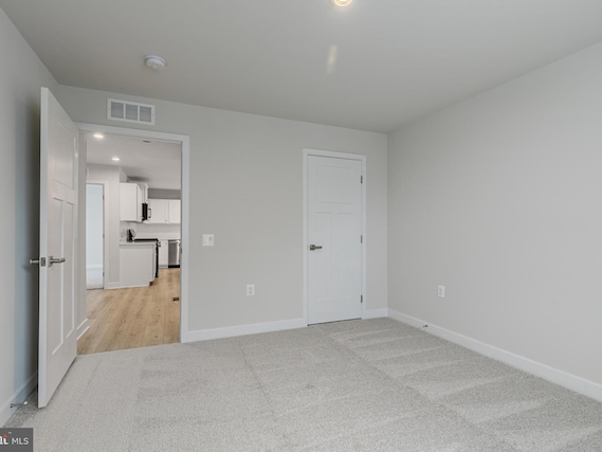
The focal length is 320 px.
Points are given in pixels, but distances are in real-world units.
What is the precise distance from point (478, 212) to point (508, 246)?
42cm

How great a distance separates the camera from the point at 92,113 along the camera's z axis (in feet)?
9.70

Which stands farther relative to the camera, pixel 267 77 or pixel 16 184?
pixel 267 77

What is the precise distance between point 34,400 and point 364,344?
104 inches

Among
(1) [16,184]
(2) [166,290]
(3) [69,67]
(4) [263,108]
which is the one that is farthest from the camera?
(2) [166,290]

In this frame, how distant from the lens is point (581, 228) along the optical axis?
230cm

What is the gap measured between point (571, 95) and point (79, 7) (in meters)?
3.33

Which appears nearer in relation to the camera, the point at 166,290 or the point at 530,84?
the point at 530,84

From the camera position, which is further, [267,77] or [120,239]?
[120,239]

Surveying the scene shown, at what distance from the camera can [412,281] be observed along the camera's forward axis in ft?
12.7

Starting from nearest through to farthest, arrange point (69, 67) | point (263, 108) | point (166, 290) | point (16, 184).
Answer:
point (16, 184) < point (69, 67) < point (263, 108) < point (166, 290)

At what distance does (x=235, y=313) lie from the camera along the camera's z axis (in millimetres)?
3467

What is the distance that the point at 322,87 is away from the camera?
289 centimetres

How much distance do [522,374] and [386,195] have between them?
2.44 metres

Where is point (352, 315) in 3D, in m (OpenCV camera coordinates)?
(0.66, 1.15, 4.09)

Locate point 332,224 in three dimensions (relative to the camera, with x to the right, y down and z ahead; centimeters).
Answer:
(40, -1, 400)

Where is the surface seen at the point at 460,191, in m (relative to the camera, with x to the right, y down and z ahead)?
(1.61, -0.35, 3.24)

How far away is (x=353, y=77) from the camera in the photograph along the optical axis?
2709 mm

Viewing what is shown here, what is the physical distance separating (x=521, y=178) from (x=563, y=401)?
166cm

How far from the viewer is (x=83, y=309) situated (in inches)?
139

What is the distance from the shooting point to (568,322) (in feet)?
7.78

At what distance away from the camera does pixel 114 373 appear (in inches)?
101

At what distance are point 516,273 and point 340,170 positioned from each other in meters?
2.17
